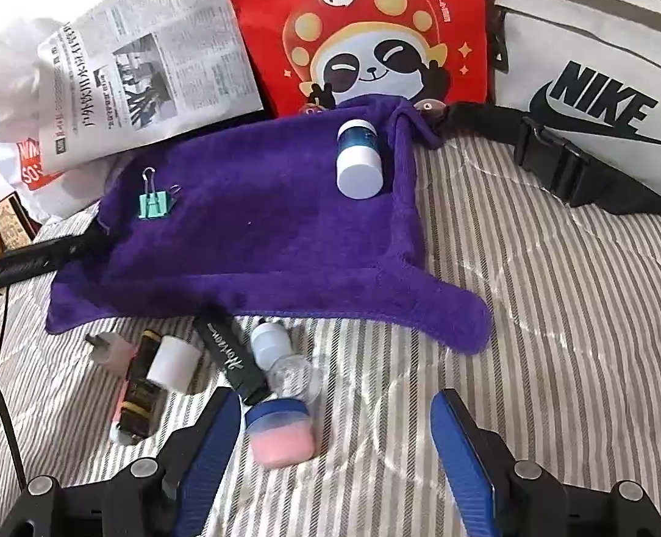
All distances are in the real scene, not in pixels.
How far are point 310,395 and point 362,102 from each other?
0.270 m

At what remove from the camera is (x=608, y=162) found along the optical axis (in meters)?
0.246

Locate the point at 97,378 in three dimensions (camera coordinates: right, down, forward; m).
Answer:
(-0.194, 0.087, 0.258)

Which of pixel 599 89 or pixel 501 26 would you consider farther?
pixel 501 26

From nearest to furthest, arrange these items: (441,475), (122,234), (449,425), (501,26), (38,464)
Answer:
(449,425), (441,475), (38,464), (501,26), (122,234)

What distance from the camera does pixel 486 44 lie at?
280 mm

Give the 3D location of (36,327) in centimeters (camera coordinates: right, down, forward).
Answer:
(-33.9, 6.0, 33.0)

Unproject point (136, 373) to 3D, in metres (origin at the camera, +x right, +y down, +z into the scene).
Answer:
(-0.133, 0.070, 0.225)

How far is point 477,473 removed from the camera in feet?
0.230

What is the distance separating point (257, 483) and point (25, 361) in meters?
0.315

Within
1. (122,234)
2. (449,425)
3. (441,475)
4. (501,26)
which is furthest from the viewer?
(122,234)

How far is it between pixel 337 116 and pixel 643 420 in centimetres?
34.8

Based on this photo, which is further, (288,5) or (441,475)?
(288,5)

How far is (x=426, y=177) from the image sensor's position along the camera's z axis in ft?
1.008

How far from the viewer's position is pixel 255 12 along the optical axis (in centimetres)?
29.1

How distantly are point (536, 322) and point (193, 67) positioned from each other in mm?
384

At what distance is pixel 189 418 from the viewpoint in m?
0.216

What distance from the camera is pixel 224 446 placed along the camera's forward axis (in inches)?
3.49

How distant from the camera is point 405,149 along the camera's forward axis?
28.2cm

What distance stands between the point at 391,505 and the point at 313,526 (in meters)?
0.042

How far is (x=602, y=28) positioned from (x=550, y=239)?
0.181 m

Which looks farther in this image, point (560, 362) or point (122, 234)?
point (122, 234)

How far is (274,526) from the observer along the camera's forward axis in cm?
16.2
